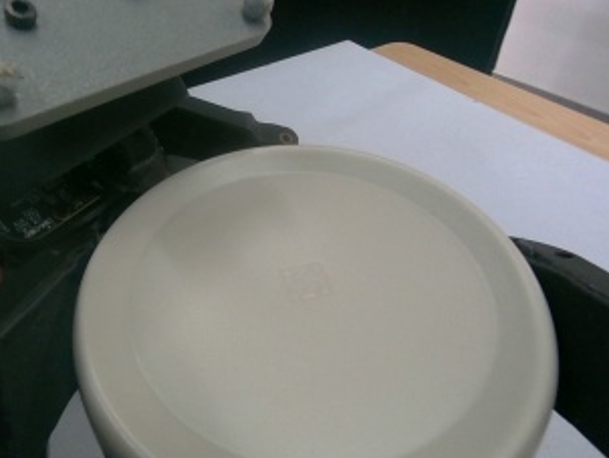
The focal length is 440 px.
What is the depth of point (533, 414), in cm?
6.1
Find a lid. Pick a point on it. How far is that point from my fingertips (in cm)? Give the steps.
Where the fingertips would meet: pixel (292, 257), depth ≈ 11.2 cm
Lid: pixel (313, 327), depth ≈ 7.1 cm
Forward = object depth − fingertip depth = 7.1 − 11.2 = -4.1 cm
Right of the fingertips ≈ 0.0 cm
Down from the fingertips ≈ 0.9 cm
Distance = √(forward² + right² + down²) = √((-4.1)² + 0.0² + 0.9²) = 4.2 cm
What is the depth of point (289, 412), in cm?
6.2
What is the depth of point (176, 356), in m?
0.067
